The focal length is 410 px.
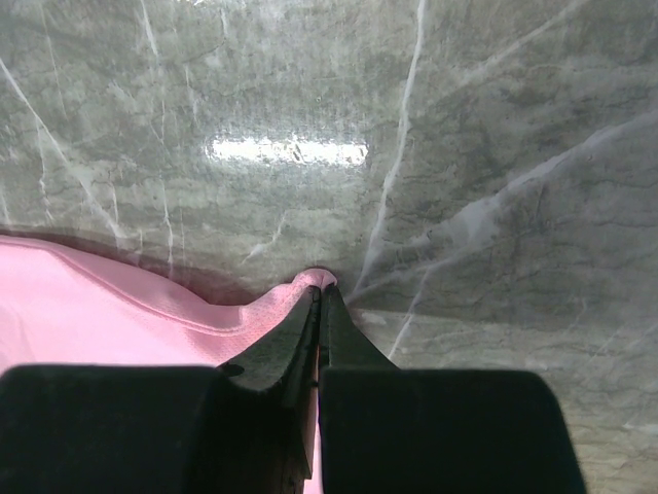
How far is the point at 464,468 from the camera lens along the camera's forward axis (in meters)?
0.029

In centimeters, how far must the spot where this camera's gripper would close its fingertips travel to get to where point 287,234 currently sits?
2.7

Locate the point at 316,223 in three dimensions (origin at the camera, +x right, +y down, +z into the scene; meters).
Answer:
(-0.007, -0.007, 0.134)

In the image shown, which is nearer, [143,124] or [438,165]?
[438,165]

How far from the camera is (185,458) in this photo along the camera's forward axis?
3.0cm

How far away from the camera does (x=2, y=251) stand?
18.8 cm

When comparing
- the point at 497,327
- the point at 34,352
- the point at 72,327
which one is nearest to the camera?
the point at 497,327

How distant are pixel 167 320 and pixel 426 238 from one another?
12.2 centimetres

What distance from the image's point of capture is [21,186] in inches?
6.68

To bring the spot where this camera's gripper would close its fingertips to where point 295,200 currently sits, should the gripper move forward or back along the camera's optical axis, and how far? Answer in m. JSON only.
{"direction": "back", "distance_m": 0.018}

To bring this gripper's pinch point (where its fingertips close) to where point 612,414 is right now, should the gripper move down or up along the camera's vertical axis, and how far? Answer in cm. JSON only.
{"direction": "down", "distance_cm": 4.2}

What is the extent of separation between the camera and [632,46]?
0.272 ft

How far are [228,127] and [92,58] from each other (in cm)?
4.8

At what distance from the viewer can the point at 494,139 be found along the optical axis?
0.333 feet

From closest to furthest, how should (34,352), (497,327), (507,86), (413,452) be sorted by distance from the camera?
(413,452), (507,86), (497,327), (34,352)

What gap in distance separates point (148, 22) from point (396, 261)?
101mm

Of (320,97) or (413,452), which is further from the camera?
(320,97)

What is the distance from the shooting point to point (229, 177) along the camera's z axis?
13.4 centimetres

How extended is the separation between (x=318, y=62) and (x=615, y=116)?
7.2 centimetres

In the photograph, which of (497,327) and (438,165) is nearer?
(438,165)

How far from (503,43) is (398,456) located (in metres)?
0.091

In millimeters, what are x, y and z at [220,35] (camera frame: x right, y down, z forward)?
(-31, -56, 107)

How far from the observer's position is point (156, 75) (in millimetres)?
120

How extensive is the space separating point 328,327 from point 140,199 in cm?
9.6

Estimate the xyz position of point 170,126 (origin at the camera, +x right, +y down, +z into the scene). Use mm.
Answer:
(-54, -38, 129)

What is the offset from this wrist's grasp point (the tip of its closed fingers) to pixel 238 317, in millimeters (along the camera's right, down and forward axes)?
(-36, 12, 20)

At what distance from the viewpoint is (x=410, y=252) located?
0.129 m
